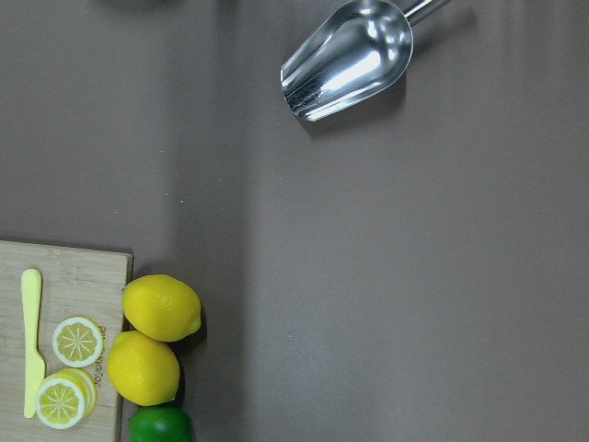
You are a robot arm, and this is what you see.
**Question:** Please verify whether the lens is less than 20 cm from the surface at column 159, row 329.
A) No B) Yes
**Answer:** A

**Question:** How much is the distance from the surface at column 463, row 89 to the surface at column 159, row 329?
A) 66 cm B) 42 cm C) 104 cm
**Answer:** B

**Question:** I want to know how far the surface at column 524, row 55 is from the camera.
A) 102 cm B) 47 cm C) 222 cm D) 483 cm
**Answer:** B

**Question:** How far does the camera sit from the surface at column 248, row 91?
A) 25 cm B) 49 cm
**Answer:** B

